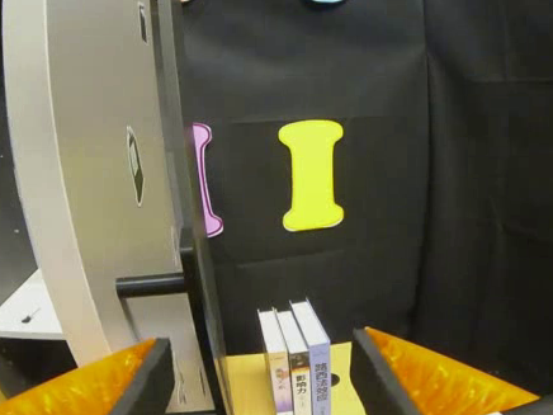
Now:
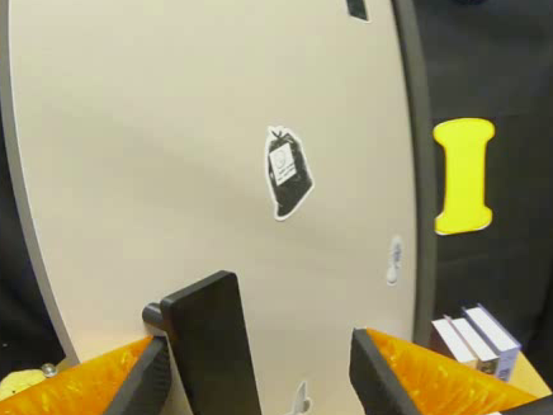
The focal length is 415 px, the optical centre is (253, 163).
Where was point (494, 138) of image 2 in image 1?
[342, 139]
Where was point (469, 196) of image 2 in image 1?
[318, 194]
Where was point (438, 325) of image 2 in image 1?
[263, 317]
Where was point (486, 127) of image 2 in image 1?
[334, 128]
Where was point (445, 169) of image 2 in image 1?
[291, 168]
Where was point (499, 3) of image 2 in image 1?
[360, 7]
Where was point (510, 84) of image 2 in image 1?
[364, 86]
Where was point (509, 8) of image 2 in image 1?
[371, 12]
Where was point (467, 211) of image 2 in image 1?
[316, 209]
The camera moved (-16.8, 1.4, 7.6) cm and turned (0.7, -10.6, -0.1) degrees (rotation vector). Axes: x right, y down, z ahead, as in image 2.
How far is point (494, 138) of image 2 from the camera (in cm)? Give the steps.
In image 1: (342, 139)
Lens distortion: too large to triangulate
Depth ≈ 85.8 cm
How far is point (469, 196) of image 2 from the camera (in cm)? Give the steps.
In image 1: (318, 194)
Lens distortion: too large to triangulate
Depth ≈ 88.3 cm
